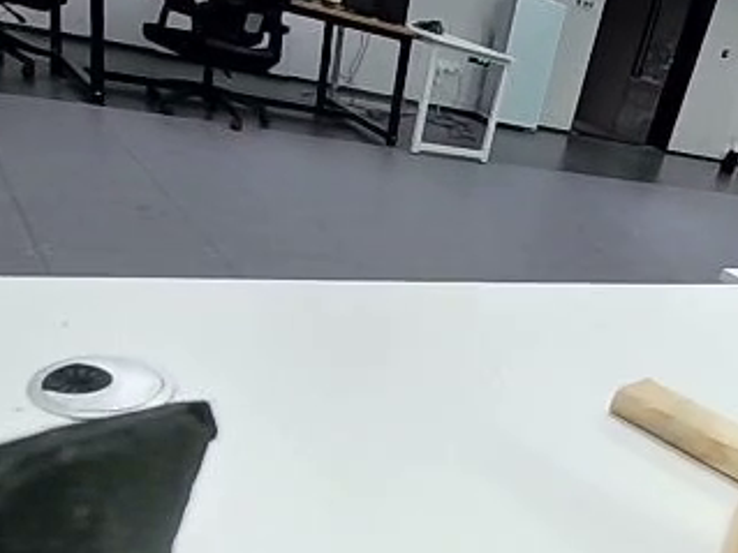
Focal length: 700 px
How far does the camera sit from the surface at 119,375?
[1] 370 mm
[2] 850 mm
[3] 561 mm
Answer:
1
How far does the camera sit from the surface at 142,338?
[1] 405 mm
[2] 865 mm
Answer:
1
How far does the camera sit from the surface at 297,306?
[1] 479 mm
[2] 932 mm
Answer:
1
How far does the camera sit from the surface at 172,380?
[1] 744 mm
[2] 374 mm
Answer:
2
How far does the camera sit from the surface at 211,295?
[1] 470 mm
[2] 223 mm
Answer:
1
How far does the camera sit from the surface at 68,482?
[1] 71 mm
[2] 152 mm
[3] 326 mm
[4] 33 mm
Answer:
1
